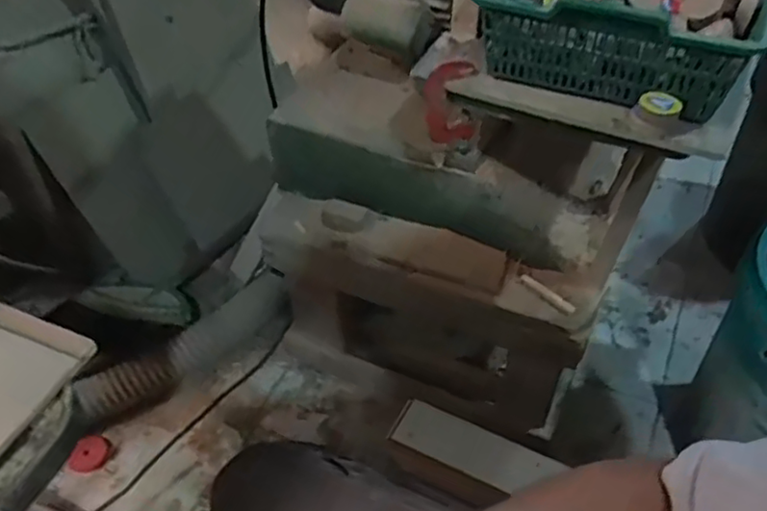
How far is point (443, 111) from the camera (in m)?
0.596
